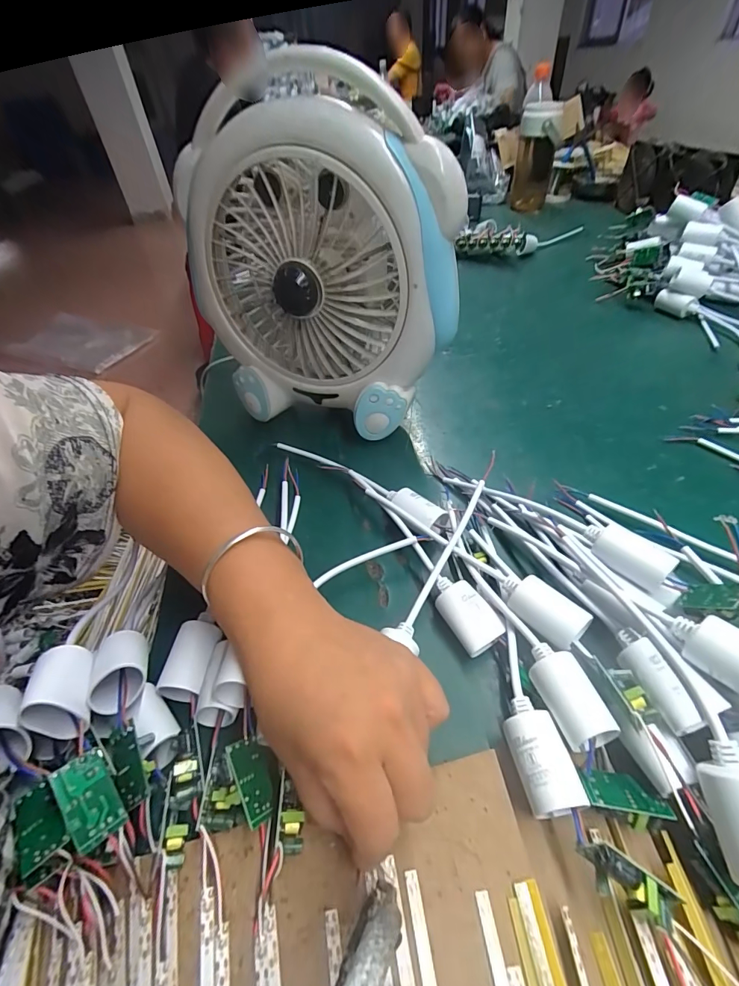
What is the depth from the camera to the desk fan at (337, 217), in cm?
38.4
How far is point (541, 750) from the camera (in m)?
0.207
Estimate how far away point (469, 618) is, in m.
0.271
